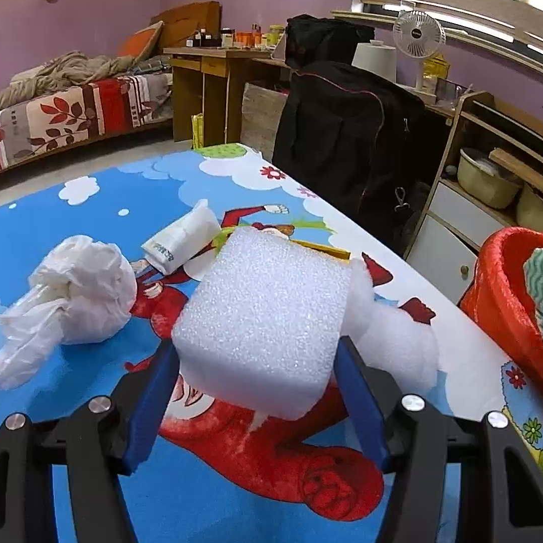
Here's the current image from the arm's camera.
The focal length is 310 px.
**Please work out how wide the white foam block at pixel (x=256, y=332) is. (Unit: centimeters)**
Roughly 5.9 centimeters.

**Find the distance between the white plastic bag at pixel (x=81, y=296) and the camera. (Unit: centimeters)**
Approximately 16.9 centimeters.

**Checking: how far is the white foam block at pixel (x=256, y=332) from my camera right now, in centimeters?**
Roughly 11.1 centimeters.

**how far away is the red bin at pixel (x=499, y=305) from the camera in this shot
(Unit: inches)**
The depth is 8.6 inches.

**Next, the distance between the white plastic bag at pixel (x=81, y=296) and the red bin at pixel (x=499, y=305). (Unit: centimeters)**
Roughly 33.6 centimeters.

